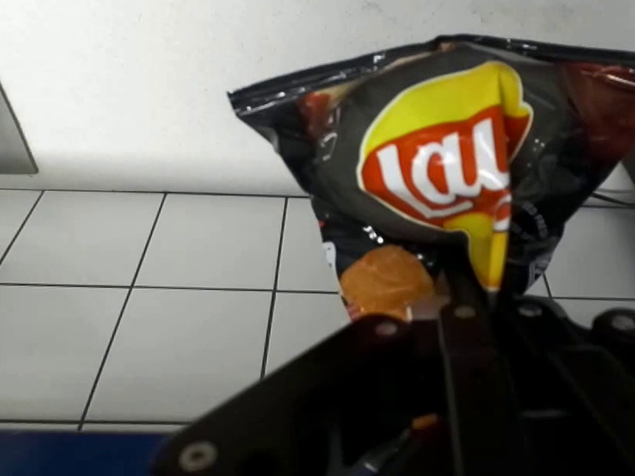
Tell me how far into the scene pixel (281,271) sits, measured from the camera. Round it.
Around 84 cm.
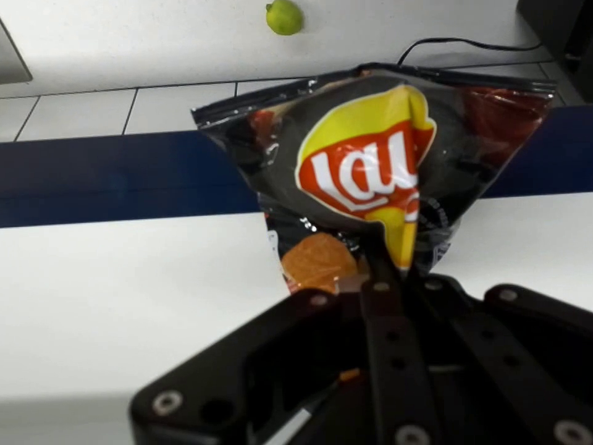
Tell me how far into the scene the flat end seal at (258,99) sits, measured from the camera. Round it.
Around 14 cm.
